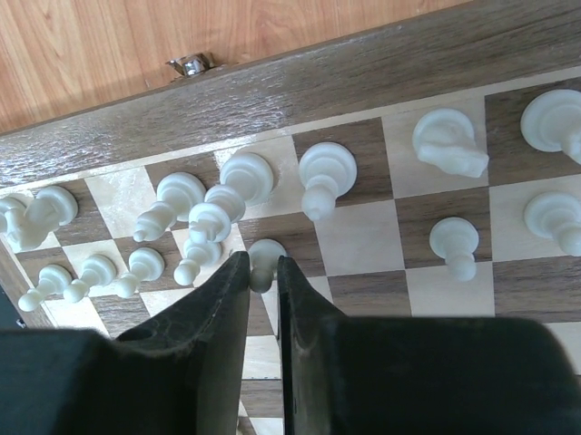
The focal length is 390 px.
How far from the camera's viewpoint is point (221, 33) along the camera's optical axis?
14.8cm

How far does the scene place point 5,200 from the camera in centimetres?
17.0

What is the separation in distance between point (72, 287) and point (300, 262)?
0.321ft

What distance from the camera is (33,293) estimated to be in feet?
0.568

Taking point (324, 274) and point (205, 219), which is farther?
point (324, 274)

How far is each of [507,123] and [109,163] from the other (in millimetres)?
144

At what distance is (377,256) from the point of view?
0.495ft

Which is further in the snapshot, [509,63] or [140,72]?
[140,72]

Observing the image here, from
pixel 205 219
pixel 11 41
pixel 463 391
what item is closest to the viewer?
pixel 463 391

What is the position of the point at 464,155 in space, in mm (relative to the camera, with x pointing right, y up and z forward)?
(44, 16, 99)

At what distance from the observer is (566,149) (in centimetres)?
9.8

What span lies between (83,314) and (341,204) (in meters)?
0.149

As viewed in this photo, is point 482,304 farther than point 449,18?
Yes

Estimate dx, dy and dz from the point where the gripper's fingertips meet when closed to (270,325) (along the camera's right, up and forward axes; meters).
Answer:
(0.002, -0.032, 0.029)

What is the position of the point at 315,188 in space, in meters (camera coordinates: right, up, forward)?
(0.007, 0.008, 0.112)

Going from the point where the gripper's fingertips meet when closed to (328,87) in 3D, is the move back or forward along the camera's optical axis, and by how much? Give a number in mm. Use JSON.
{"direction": "back", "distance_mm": 23}

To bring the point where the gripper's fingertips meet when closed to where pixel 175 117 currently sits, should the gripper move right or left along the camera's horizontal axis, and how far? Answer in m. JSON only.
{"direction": "left", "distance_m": 0.031}

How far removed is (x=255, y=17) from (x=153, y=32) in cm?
4.2

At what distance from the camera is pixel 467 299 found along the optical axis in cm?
15.2

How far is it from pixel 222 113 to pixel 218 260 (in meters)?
0.062

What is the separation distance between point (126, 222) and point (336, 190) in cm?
9.8

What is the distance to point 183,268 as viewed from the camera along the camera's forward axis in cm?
14.5

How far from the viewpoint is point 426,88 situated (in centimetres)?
12.1

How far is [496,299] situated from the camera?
149mm

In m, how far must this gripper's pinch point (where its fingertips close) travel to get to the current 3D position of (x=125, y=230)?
0.066

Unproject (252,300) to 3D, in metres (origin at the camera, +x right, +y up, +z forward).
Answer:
(-0.017, -0.037, 0.173)

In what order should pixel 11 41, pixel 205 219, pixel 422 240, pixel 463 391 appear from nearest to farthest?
pixel 463 391 < pixel 205 219 < pixel 422 240 < pixel 11 41
